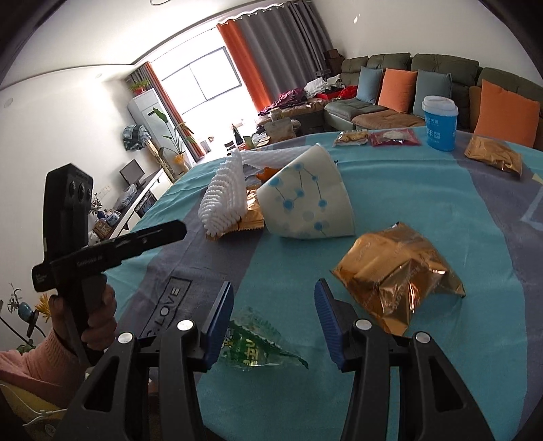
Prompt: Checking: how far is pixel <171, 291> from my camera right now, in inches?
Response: roughly 7.7 in

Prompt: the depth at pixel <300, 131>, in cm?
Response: roughly 120.7 cm

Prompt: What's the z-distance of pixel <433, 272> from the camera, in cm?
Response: roughly 8.4 cm

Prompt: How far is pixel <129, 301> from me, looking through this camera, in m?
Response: roughly 0.210 m

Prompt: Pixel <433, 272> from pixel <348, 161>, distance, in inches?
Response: roughly 8.0 in

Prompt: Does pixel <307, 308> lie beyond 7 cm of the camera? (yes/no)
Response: yes

